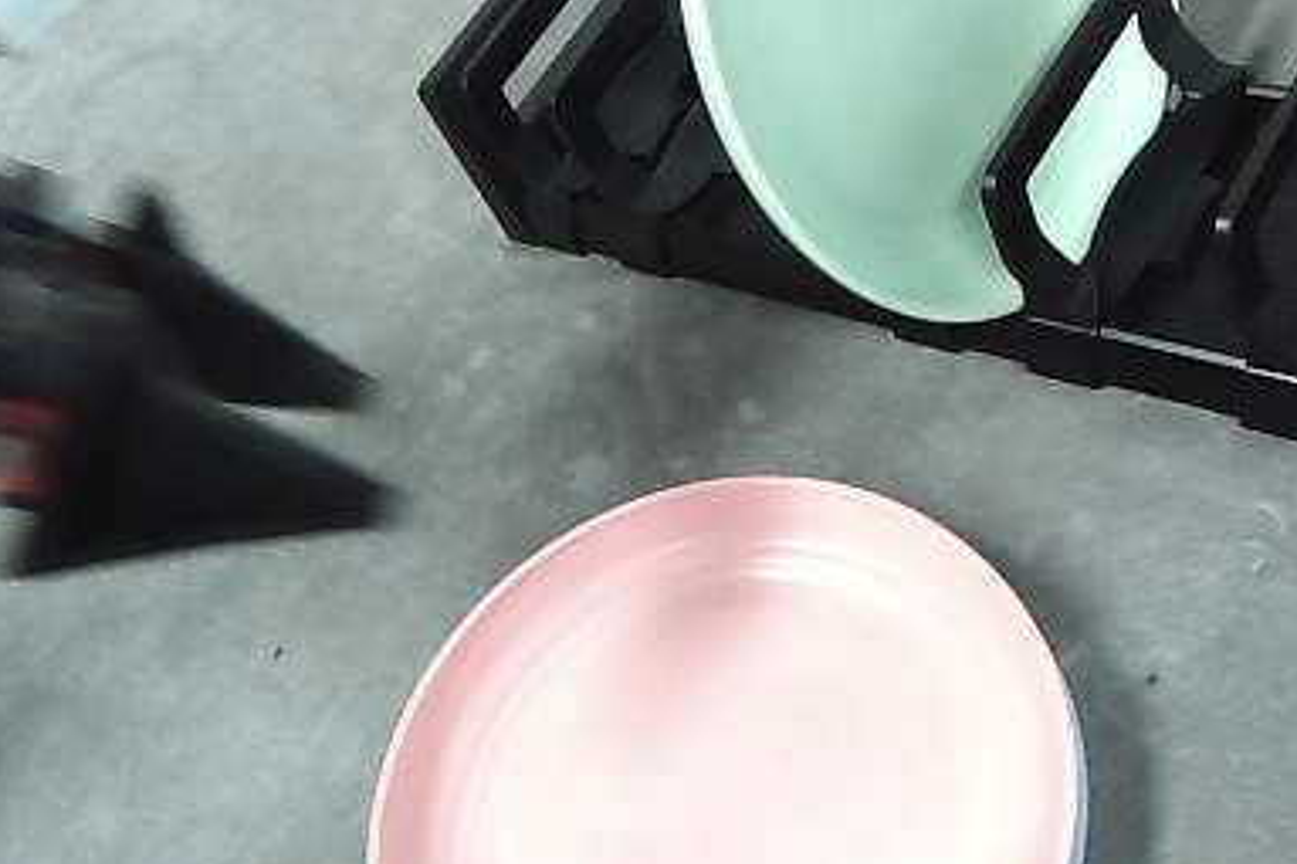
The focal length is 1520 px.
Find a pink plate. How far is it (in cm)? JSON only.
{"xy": [723, 858], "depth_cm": 42.9}
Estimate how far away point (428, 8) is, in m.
0.736
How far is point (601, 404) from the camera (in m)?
0.554
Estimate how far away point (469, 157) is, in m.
0.584
